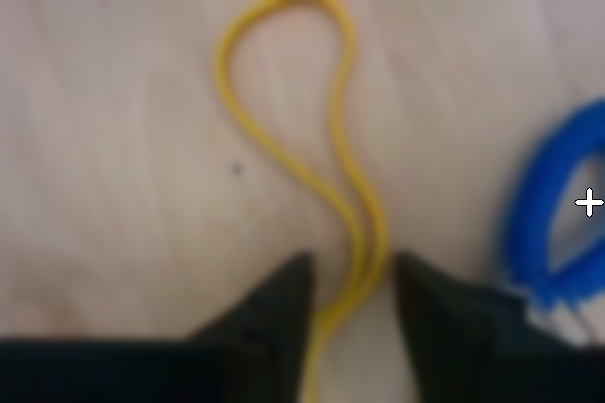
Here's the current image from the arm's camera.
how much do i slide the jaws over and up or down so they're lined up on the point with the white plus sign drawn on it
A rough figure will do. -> 59 millimetres to the right, 25 millimetres up.
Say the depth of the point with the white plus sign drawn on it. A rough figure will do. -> 92 millimetres.
